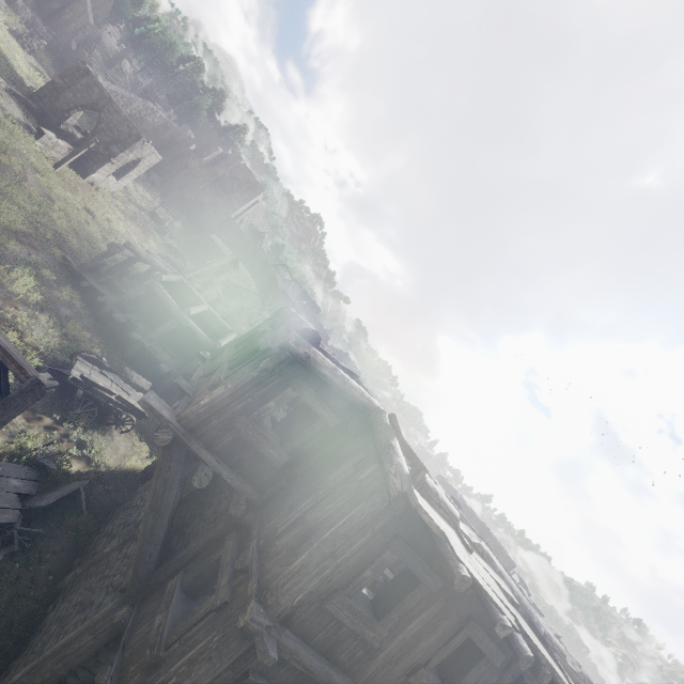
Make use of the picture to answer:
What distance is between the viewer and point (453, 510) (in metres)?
5.44

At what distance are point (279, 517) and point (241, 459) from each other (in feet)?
4.30

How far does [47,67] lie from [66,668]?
49053mm

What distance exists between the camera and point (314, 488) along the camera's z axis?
6.22 metres

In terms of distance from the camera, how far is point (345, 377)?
22.6 ft

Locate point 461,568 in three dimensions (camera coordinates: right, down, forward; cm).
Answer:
(142, 269, 406)

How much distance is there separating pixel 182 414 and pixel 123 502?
287 inches

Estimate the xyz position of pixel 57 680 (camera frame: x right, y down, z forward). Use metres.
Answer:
(-5.21, 6.18, 6.25)

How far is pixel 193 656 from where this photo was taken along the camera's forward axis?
15.5 feet

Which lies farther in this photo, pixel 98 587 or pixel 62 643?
pixel 98 587

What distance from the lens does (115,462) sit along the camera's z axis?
41.0 ft

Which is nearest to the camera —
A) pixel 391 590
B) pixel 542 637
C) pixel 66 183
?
pixel 391 590

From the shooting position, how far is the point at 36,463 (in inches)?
384

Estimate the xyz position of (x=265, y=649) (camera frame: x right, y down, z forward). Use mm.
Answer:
(-985, 3959, 4406)

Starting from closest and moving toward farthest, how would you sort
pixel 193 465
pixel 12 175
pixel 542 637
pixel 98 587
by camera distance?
1. pixel 542 637
2. pixel 98 587
3. pixel 193 465
4. pixel 12 175

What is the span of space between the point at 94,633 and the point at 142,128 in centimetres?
5080

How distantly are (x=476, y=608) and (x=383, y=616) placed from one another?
1.80 m

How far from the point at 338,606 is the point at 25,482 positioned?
9.38 metres

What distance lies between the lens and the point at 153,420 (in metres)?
16.6

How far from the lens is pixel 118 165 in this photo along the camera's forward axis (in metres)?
28.0

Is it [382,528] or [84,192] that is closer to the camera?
[382,528]

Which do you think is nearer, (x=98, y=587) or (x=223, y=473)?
(x=223, y=473)

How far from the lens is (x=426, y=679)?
5.71 meters
